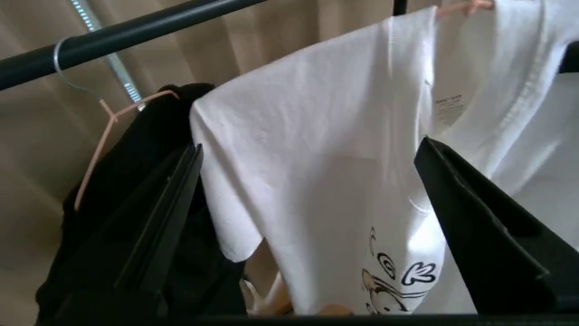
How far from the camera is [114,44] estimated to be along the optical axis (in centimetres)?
25.2

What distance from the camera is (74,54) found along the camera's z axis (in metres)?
0.243

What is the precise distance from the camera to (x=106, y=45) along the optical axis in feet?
0.819

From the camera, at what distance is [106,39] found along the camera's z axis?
0.248 metres
